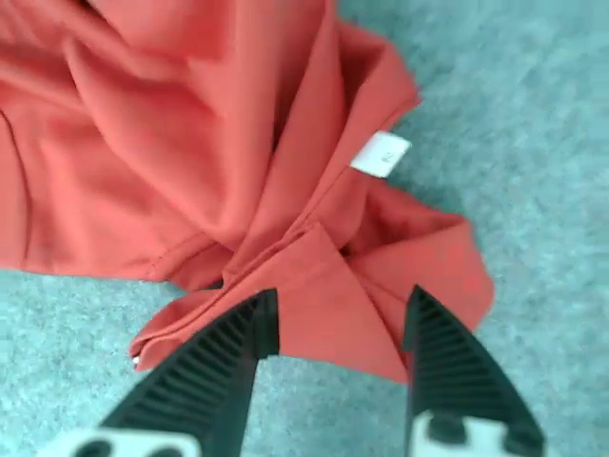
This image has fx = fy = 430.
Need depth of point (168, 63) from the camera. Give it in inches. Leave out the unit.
7.0
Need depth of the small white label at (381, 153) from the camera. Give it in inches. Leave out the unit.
6.7
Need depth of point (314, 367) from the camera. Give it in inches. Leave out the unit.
8.6
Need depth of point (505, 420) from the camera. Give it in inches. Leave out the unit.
3.0
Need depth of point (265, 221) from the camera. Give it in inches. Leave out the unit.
6.8
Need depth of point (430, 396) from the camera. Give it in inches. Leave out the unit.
3.3
